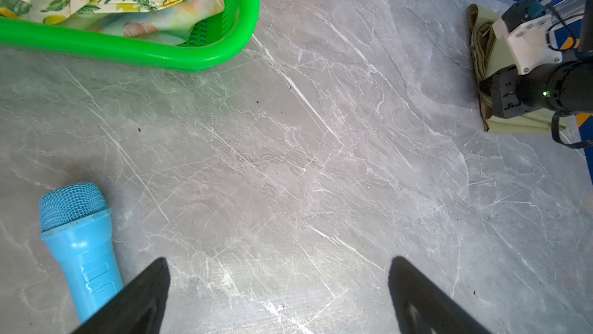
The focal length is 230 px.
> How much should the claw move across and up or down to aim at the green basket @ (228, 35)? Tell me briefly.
You'd go 0.047m left and 0.073m up.
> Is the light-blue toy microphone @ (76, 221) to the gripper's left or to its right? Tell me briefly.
left
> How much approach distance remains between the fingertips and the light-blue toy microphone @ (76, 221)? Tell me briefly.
About 0.077m.
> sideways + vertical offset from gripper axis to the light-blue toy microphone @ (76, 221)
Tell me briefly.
The gripper should go 0.168m left and 0.052m down.
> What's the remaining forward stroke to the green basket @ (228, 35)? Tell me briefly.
The green basket @ (228, 35): 0.160m.
